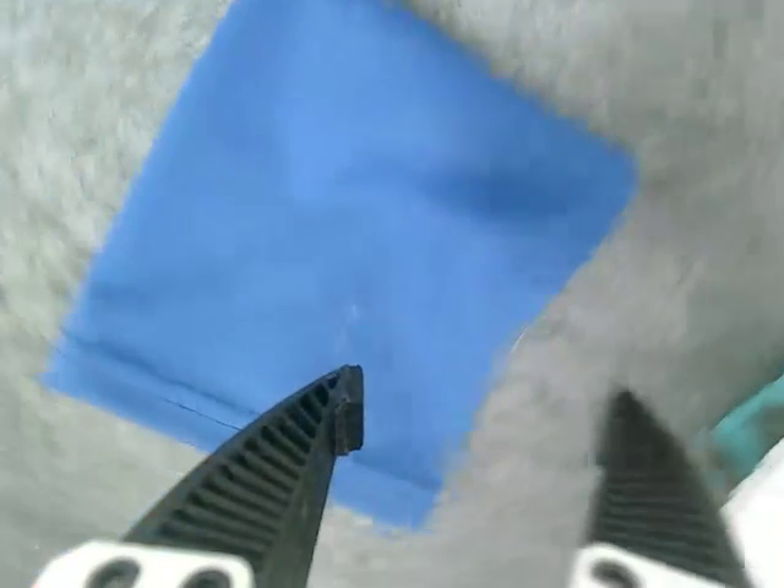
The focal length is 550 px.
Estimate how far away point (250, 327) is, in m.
0.225
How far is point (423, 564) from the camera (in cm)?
24.4
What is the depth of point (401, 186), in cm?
21.2
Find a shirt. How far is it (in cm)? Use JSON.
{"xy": [344, 257], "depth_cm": 21.8}
